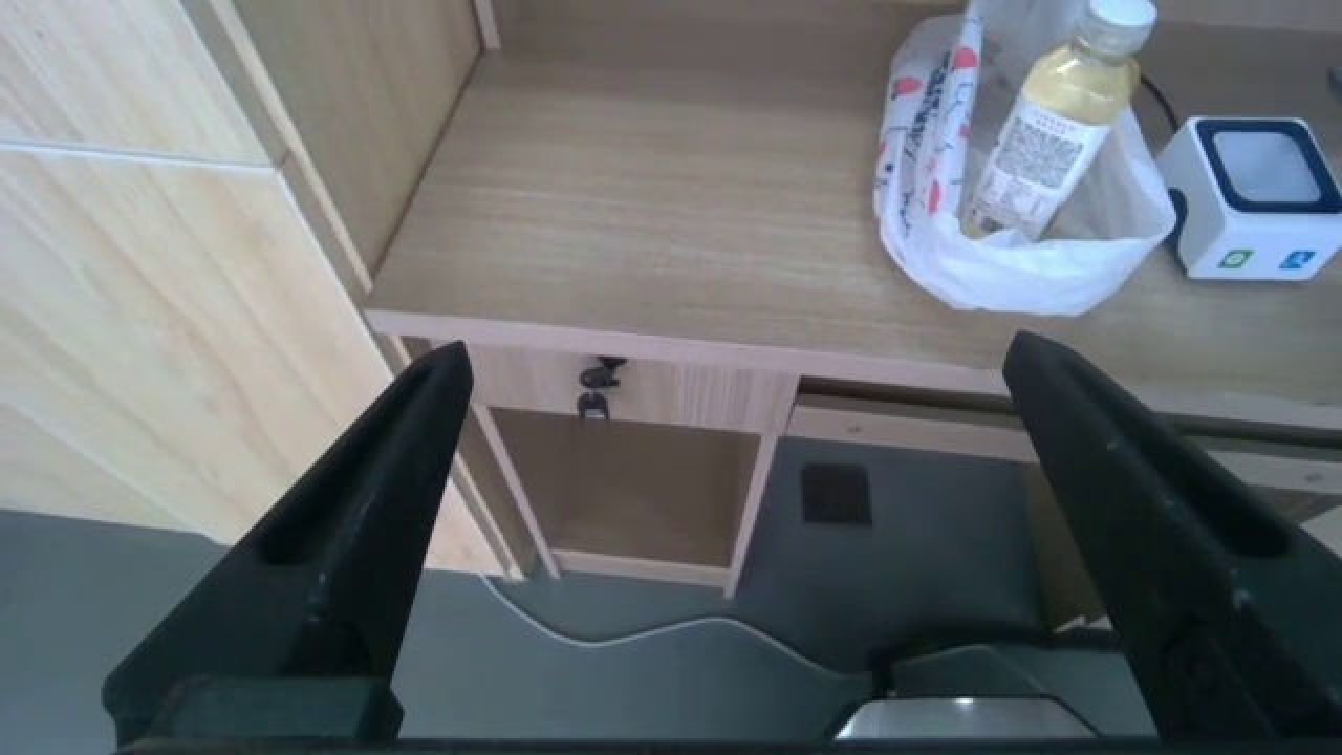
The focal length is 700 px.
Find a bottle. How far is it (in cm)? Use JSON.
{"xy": [1083, 76], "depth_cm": 41.5}
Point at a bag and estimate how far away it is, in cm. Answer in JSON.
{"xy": [957, 76], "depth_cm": 50.5}
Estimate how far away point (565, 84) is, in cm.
63.7
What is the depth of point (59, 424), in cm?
75.9
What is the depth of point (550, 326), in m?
0.48
